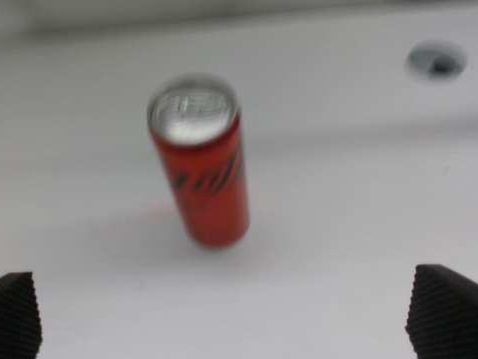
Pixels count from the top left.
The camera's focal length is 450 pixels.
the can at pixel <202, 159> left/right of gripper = left
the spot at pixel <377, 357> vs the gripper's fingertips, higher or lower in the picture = lower
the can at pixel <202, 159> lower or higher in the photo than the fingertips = higher
